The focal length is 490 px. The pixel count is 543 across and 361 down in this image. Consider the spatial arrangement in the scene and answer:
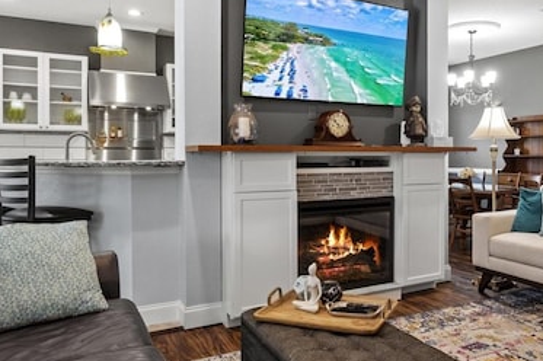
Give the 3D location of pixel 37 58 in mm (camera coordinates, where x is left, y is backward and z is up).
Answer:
(2801, -6377, 1482)

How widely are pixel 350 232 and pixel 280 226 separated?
0.63 m

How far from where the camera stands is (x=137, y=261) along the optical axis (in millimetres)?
3395

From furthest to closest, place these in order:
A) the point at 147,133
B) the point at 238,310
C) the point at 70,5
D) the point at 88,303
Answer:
the point at 147,133
the point at 70,5
the point at 238,310
the point at 88,303

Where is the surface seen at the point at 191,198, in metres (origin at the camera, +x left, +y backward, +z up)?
(0.51, -3.34, -0.12)

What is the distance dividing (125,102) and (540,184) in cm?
552

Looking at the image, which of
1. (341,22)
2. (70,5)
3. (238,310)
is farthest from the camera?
(70,5)

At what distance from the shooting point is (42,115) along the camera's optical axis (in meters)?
6.43

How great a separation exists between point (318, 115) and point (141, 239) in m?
1.60

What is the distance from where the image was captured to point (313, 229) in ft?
11.8

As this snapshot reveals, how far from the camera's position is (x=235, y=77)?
3632mm

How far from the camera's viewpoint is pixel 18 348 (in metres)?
1.87

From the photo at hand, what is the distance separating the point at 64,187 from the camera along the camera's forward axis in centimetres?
346

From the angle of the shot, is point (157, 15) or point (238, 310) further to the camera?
point (157, 15)

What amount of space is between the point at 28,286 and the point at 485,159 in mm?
7501

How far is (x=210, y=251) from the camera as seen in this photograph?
3.40 meters

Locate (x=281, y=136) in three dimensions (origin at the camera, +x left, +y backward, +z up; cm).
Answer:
(-9, -384, 35)

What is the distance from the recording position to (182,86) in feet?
11.0

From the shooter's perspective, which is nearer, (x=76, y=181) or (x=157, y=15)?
(x=76, y=181)

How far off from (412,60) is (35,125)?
4653 millimetres

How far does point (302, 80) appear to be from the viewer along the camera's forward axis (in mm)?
3793

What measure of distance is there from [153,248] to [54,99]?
3.90m

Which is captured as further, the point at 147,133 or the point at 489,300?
the point at 147,133
